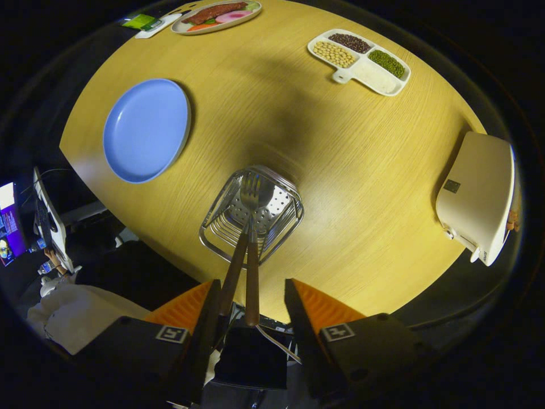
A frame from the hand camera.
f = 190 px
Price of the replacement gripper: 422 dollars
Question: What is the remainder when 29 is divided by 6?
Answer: 5

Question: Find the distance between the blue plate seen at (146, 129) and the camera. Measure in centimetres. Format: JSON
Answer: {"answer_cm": 23.8}

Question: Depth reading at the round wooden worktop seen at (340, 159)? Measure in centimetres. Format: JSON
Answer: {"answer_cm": 22.8}

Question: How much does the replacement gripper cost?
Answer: 422 dollars

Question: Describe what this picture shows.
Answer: A two-fingered gripper is over a wooden table that holds a blue plate, a metal basket with utensils, a divided tray of beans, a plate of food and a cream-coloured appliance.

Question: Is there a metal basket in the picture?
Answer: Yes, there is a metal basket near the front edge of the table.

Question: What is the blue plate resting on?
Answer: The blue plate is resting on the wooden table.

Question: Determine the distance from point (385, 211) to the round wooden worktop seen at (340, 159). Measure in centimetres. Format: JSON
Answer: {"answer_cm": 10.9}

